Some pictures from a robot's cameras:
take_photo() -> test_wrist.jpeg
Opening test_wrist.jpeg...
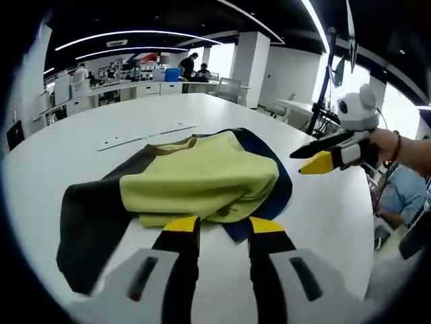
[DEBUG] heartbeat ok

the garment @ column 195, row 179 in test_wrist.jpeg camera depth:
153 millimeters
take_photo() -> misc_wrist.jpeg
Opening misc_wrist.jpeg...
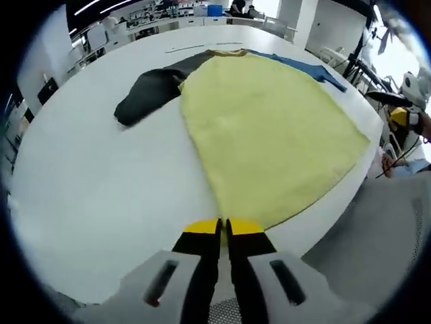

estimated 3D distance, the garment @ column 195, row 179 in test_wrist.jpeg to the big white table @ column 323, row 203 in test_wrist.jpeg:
239 millimeters
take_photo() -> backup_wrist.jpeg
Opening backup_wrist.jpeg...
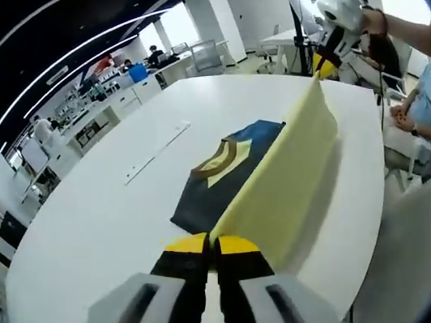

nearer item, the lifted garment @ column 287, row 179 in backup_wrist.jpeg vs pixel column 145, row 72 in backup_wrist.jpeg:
The lifted garment @ column 287, row 179 in backup_wrist.jpeg
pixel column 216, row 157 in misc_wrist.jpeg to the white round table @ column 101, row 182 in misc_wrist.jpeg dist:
157 millimeters
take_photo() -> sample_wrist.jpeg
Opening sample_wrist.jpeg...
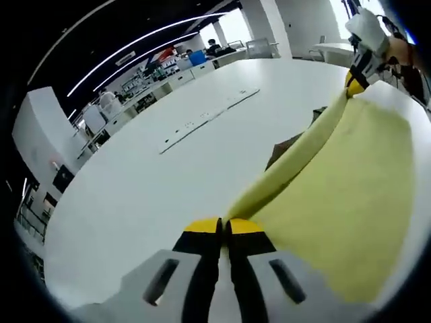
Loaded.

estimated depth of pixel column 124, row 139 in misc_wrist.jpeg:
168 millimeters
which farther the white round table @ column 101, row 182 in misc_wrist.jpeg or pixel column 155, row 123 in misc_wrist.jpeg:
Pixel column 155, row 123 in misc_wrist.jpeg
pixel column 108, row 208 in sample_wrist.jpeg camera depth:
211 millimeters
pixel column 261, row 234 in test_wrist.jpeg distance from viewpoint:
82 millimeters
